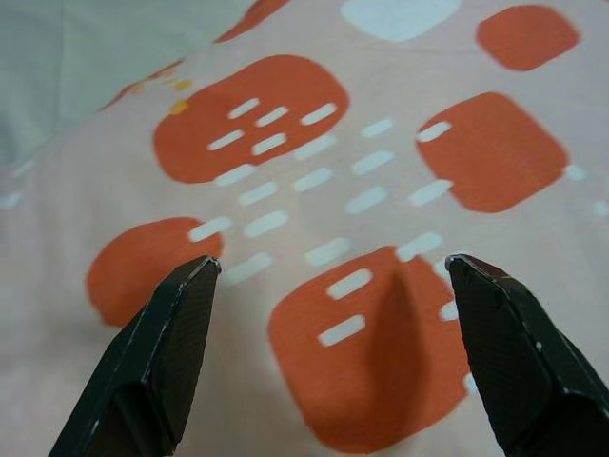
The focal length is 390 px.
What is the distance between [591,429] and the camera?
0.061 meters

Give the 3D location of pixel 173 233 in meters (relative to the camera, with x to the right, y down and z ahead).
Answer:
(-0.056, 0.002, 0.153)

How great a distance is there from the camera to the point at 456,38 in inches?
7.05

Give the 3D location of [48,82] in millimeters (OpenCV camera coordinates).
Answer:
(-281, -157, 398)

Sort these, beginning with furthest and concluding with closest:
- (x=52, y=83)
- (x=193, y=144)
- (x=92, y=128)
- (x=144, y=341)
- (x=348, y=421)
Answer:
(x=52, y=83) → (x=92, y=128) → (x=193, y=144) → (x=348, y=421) → (x=144, y=341)

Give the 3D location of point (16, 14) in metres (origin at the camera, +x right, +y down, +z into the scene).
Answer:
(-0.356, -0.259, 0.451)

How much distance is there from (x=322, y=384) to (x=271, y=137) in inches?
4.02

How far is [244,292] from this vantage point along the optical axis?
0.141 meters

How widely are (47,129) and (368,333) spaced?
1.287ft

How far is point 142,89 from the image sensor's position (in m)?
0.209

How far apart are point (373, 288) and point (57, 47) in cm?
47.4

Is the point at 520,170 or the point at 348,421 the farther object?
the point at 520,170

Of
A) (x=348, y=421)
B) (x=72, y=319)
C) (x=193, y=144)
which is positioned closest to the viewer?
(x=348, y=421)

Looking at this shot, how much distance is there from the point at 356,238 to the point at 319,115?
0.060 m

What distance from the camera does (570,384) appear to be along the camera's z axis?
0.204 ft

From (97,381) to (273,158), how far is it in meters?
0.115

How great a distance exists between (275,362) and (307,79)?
12.5cm

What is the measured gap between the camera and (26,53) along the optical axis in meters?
0.421

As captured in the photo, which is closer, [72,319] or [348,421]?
[348,421]

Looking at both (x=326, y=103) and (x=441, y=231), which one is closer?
(x=441, y=231)

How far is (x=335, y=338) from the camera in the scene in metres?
0.133

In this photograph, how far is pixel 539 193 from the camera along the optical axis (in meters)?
0.148

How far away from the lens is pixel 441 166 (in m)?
0.153
